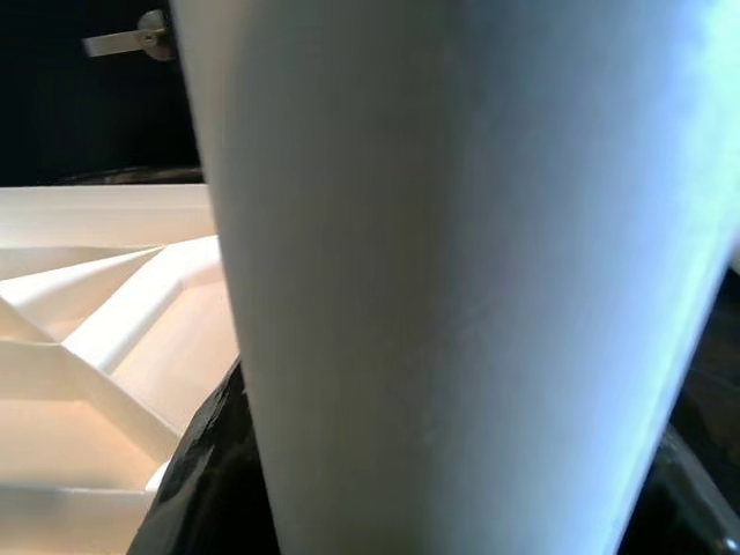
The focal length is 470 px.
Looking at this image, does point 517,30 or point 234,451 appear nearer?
point 517,30

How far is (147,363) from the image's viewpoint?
19.8cm

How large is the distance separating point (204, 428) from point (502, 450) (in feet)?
0.125

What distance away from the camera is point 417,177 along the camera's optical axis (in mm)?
40

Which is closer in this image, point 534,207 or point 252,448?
point 534,207

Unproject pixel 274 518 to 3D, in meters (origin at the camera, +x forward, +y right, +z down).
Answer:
(0.063, -0.013, 0.034)

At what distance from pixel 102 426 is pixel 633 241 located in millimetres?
193

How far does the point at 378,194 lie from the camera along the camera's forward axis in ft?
0.133

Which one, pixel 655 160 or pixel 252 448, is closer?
pixel 655 160

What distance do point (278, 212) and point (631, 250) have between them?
0.033 m

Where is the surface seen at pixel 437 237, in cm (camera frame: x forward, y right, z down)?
(4.2, 0.6, -0.3)

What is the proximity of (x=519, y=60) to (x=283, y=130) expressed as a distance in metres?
0.020

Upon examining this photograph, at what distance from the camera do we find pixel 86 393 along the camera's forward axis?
18.9 centimetres

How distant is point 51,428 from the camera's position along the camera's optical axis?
176 millimetres

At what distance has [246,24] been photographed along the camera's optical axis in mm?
37

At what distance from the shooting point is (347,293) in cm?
4.5

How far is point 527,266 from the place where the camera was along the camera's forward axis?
43mm

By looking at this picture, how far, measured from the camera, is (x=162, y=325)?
0.224 metres

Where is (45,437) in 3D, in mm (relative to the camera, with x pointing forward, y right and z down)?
(172, -121, 62)

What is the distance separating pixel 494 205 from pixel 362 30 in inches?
0.69
